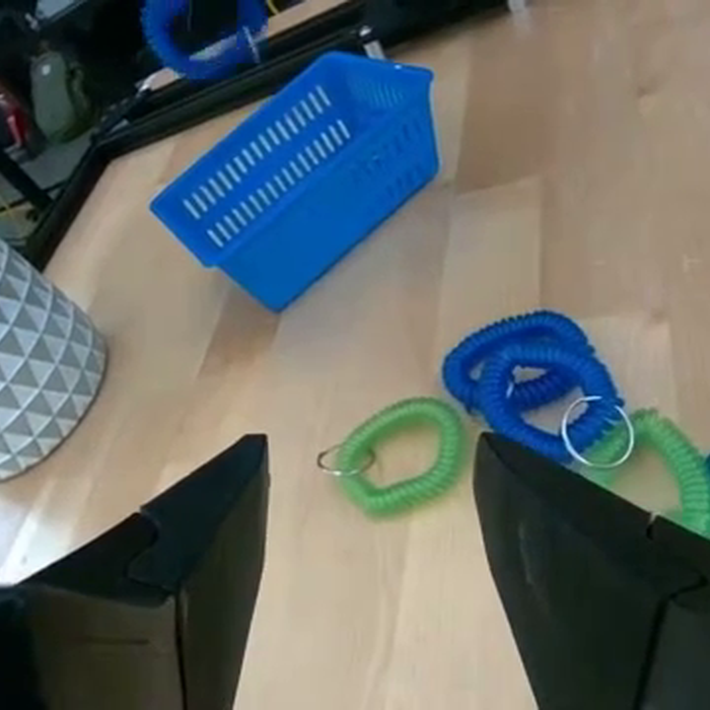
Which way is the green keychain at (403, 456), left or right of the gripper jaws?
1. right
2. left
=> 1
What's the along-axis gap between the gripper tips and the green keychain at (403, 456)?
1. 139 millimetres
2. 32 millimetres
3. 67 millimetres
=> 1
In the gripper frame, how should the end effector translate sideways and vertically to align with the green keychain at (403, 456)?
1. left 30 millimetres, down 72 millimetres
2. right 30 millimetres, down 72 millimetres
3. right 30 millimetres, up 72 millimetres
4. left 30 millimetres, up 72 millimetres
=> 2
